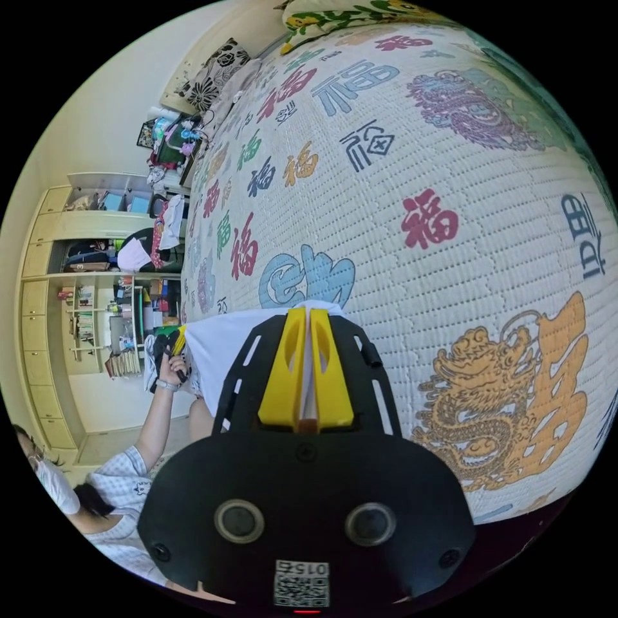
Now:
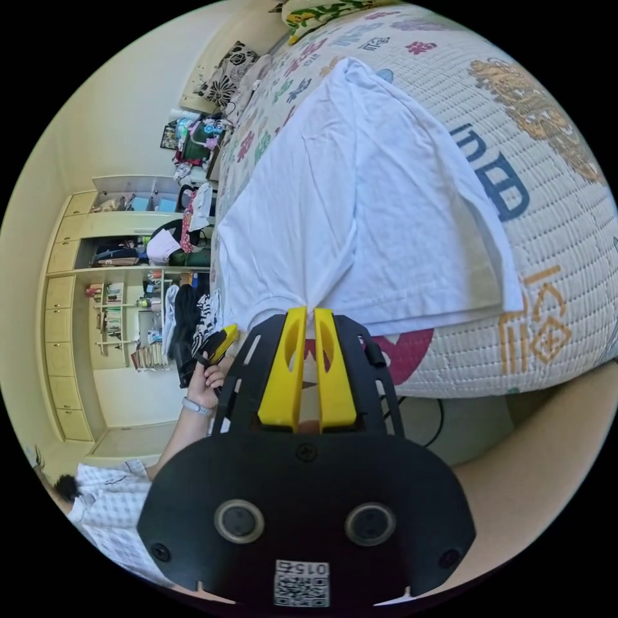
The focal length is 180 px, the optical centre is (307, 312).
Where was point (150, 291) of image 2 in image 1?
[120, 296]
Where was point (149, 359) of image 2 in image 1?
[122, 367]
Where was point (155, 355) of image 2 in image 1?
[128, 363]
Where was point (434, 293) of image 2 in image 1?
hidden
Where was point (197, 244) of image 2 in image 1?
[167, 260]
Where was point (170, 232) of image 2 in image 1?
[141, 241]
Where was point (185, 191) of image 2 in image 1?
[157, 200]
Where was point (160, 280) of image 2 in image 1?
[131, 286]
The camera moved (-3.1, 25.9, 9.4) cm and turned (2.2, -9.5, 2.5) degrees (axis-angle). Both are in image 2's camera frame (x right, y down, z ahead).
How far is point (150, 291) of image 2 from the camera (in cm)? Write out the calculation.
Match in image 1: (120, 296)
Lens distortion: too large to triangulate
Depth by eye ≈ 195.3 cm
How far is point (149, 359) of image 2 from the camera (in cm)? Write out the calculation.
Match in image 1: (122, 367)
Lens distortion: too large to triangulate
Depth by eye ≈ 168.0 cm
